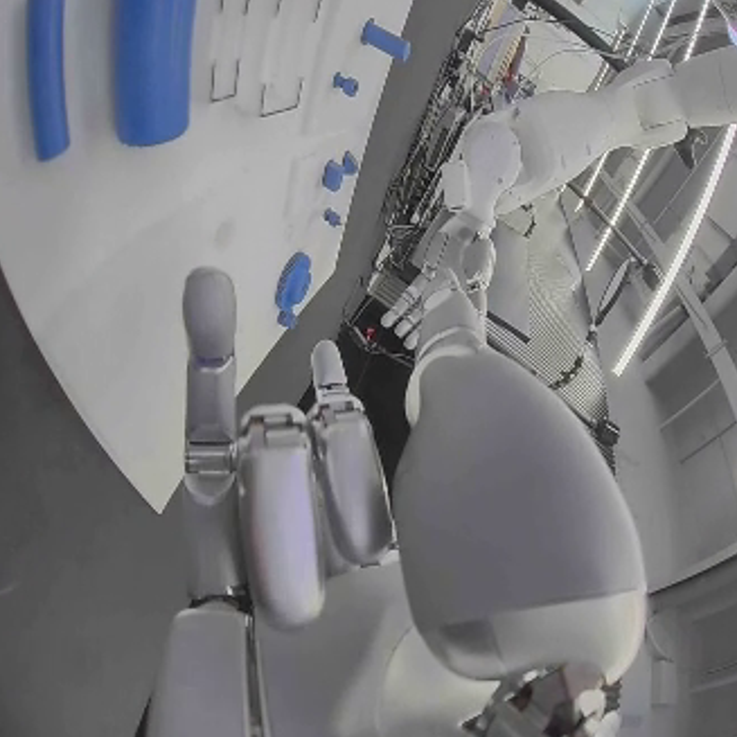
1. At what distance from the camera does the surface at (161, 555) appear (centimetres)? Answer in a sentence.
In camera coordinates, the surface at (161, 555) has a depth of 29.0 centimetres.
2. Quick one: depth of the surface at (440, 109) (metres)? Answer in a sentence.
Relative to the camera, the surface at (440, 109) sits at a depth of 0.593 metres.
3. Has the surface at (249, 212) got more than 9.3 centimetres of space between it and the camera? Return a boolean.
True
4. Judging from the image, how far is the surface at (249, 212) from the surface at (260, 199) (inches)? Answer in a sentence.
Going straight from the surface at (249, 212) to the surface at (260, 199) covers 0.5 inches.
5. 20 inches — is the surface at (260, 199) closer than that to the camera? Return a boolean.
True
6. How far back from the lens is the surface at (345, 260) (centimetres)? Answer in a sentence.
The distance from the camera to the surface at (345, 260) is 60.4 centimetres.
